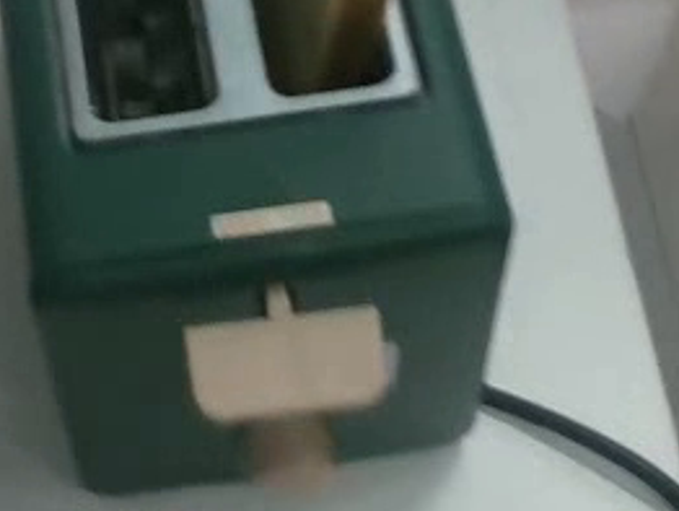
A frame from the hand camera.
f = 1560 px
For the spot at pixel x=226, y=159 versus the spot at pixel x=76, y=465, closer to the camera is the spot at pixel x=226, y=159.
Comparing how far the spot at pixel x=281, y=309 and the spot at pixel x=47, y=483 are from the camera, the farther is the spot at pixel x=47, y=483.
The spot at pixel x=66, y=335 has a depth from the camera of 0.408m.
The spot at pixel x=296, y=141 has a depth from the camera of 0.409m.
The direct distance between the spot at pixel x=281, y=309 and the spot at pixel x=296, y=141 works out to 0.045m.
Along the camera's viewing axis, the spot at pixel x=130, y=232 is 0.395m out.
